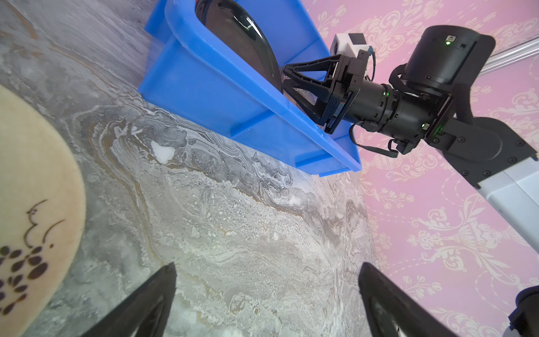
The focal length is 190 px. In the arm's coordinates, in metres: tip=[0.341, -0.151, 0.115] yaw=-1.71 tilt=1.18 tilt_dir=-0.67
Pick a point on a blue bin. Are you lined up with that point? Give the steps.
Blue bin: at (201, 82)
Spot straight below the gripper: (169, 269)
Gap right in the picture ≈ -0.034 m, after correcting for the viewing angle (in raw pixels, the point is right of the landing spot)
Gap up in the picture ≈ 0.125 m
Picture right, in the arm's axes = (cos(yaw), sin(yaw)) = (cos(-1.71), sin(-1.71)) = (-0.139, -0.990)
Picture up, in the arm's axes = (-sin(yaw), cos(yaw)) = (0.990, -0.139)
Move = gap right * picture right + gap up * picture up = -0.034 * (-0.139, -0.990) + 0.125 * (0.990, -0.139) = (0.128, 0.016) m
Target = tip + move = (0.341, -0.151) + (0.128, 0.016) = (0.469, -0.135) m
Distance to move = sqrt(0.128^2 + 0.016^2) = 0.129 m
Lined up (within 0.02 m)? 0.129 >= 0.02, so no
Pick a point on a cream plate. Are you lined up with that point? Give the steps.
Cream plate: at (43, 190)
Spot straight below the gripper: (169, 269)
Gap right in the picture ≈ -0.085 m
Gap up in the picture ≈ 0.040 m
Picture right, in the arm's axes = (cos(yaw), sin(yaw)) = (cos(-1.71), sin(-1.71)) = (-0.139, -0.990)
Picture up, in the arm's axes = (-sin(yaw), cos(yaw)) = (0.990, -0.139)
Move = gap right * picture right + gap up * picture up = -0.085 * (-0.139, -0.990) + 0.040 * (0.990, -0.139) = (0.051, 0.079) m
Target = tip + move = (0.341, -0.151) + (0.051, 0.079) = (0.392, -0.072) m
Distance to move = sqrt(0.051^2 + 0.079^2) = 0.094 m
Lined up (within 0.02 m)? 0.094 >= 0.02, so no
